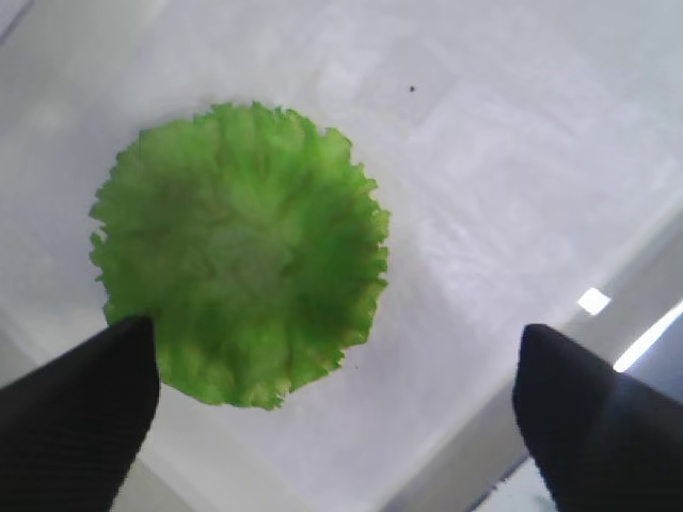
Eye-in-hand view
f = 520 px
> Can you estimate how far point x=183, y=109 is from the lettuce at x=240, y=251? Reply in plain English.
~6.6 cm
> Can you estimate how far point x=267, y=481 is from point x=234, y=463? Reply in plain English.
~1.6 cm
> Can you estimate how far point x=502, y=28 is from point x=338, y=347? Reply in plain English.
~13.8 cm
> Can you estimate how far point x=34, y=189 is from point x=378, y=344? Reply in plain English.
~16.0 cm
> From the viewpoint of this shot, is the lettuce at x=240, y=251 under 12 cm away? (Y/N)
N
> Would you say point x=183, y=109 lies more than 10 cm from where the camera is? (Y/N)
Y
